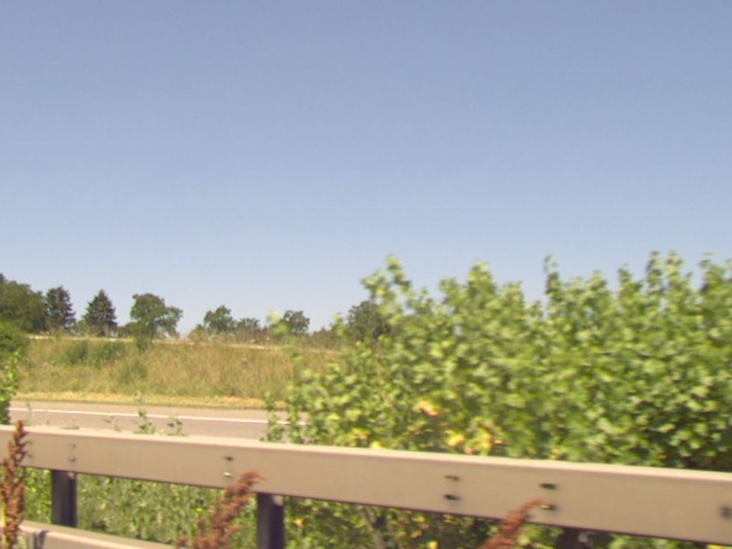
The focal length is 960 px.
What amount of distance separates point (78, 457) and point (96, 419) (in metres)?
1.51

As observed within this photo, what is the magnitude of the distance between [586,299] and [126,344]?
132 ft

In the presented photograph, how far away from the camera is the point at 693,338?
4.19 m

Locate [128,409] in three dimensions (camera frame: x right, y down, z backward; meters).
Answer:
(-1.62, 0.90, -6.37)

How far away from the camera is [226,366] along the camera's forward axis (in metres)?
37.0

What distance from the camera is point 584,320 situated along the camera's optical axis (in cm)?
454

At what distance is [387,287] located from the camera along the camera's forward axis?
11.4 feet

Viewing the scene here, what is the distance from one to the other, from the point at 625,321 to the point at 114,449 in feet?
12.1

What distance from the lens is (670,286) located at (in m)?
4.63

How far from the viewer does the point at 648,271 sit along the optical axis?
4715 millimetres

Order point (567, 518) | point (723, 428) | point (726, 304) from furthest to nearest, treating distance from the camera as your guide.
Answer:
point (723, 428) → point (726, 304) → point (567, 518)

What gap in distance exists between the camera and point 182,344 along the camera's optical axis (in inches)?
1567

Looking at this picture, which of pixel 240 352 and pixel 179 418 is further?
pixel 240 352

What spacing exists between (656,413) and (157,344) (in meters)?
24.9

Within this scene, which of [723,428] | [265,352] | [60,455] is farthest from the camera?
[265,352]

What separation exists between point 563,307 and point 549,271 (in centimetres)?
32

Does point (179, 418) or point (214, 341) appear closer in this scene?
point (179, 418)

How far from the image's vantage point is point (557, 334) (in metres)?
4.76

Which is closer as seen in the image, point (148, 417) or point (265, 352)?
point (148, 417)

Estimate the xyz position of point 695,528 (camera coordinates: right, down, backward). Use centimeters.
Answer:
(86, 65, -258)

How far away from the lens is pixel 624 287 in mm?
4322

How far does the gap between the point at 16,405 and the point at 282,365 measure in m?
26.9

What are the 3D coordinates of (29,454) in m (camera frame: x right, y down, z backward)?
(-2.82, 1.46, -7.74)
